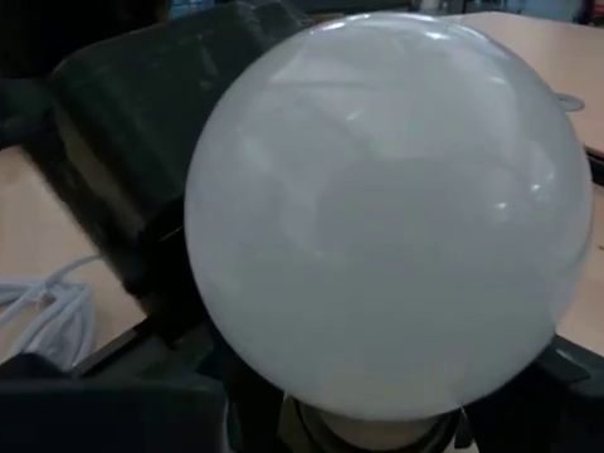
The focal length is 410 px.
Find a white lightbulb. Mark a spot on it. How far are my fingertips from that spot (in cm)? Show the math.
Where the fingertips would meet: pixel (368, 299), depth ≈ 10.9 cm
White lightbulb: pixel (389, 186), depth ≈ 5.5 cm
Ahead = object depth − fingertip depth = 5.5 − 10.9 = -5.4 cm
Right of the fingertips ≈ -0.2 cm
Down from the fingertips ≈ -2.4 cm
Distance = √(ahead² + right² + down²) = √((-5.4)² + (-0.2)² + (-2.4)²) = 5.9 cm
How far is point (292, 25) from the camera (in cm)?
10.0
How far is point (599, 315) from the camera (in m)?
0.251
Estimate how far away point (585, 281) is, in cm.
27.6
